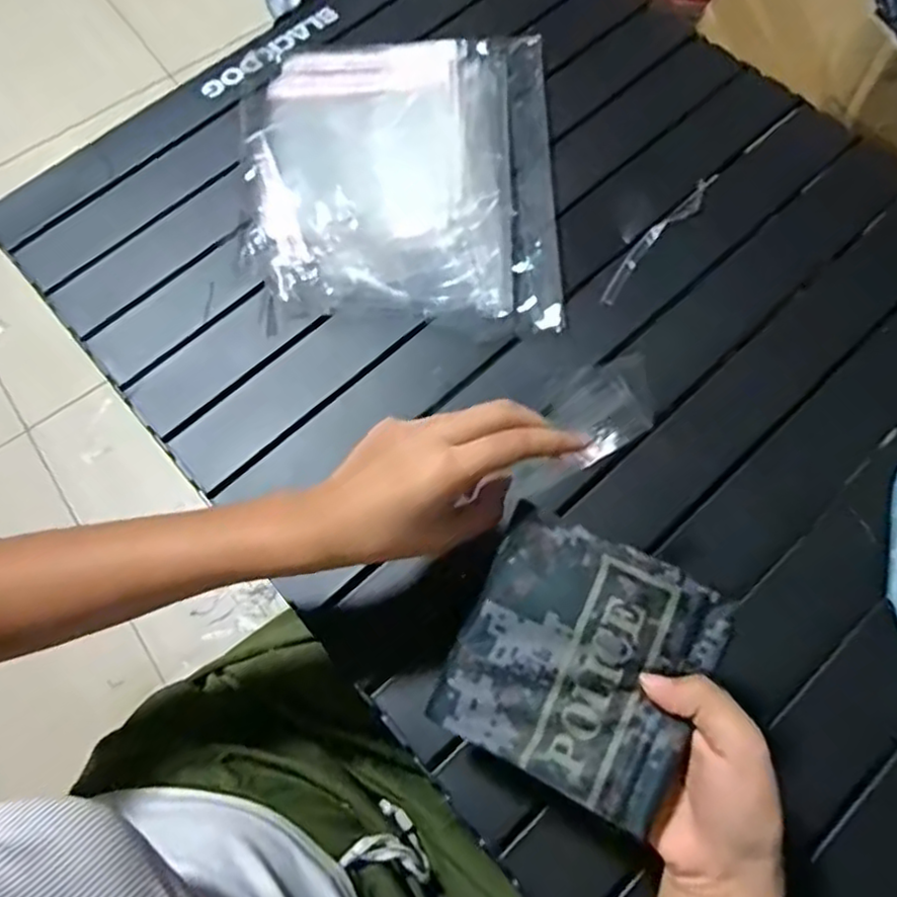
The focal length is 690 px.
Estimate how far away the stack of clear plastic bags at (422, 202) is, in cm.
56.9
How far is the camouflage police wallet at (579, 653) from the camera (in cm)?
34.1
